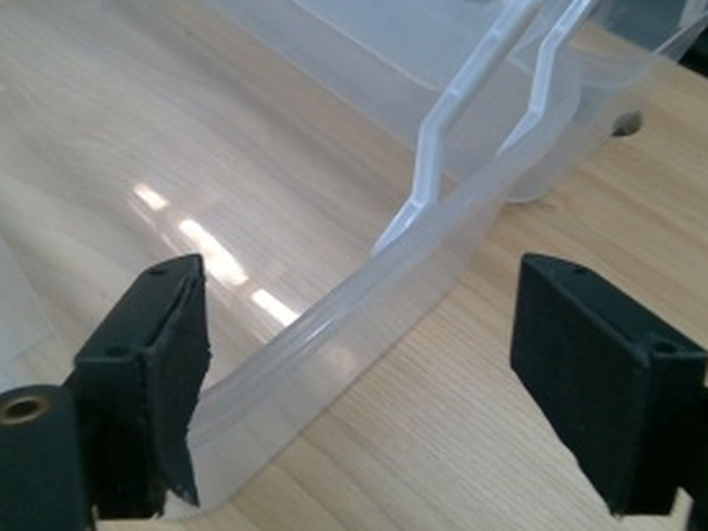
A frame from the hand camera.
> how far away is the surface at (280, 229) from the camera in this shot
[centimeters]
25.3 cm
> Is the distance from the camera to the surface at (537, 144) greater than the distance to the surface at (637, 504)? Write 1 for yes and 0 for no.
1
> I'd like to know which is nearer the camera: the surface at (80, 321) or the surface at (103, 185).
The surface at (80, 321)
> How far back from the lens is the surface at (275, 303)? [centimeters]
23.1 cm
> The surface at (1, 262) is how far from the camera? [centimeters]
22.1 cm
